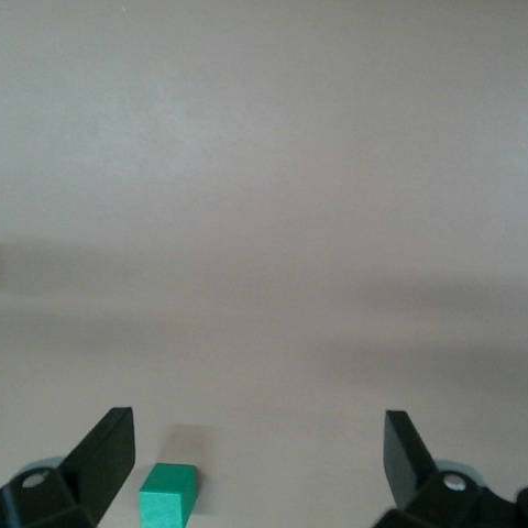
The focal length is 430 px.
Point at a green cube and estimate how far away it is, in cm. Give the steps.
Location: (168, 491)
Endpoints: (139, 495), (197, 495)
Size in pixels = 197 - 139 = 58 px
Actual size: about 6.8 cm
Distance = focal length * actual size / size in pixels = 430 * 6.8 / 58 = 50.4 cm
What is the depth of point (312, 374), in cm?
47.6
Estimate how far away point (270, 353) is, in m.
0.475
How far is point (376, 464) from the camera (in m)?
0.489
